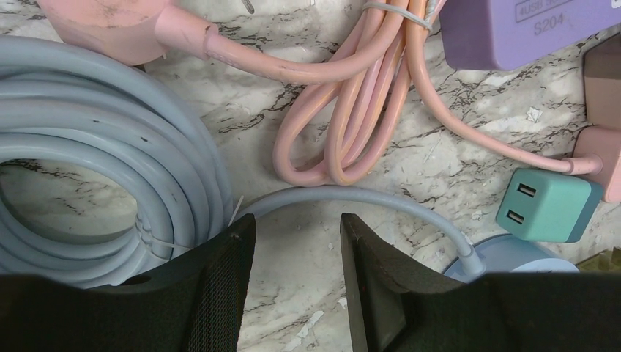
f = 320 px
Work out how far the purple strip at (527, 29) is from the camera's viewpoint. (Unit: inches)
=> About 5.1 inches.
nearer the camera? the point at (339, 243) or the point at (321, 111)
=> The point at (321, 111).
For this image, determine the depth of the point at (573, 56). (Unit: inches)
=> About 7.0 inches.
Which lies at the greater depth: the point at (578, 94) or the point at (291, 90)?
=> The point at (578, 94).
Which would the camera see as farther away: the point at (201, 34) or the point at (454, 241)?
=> The point at (454, 241).
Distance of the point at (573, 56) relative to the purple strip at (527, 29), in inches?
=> About 3.0 inches.
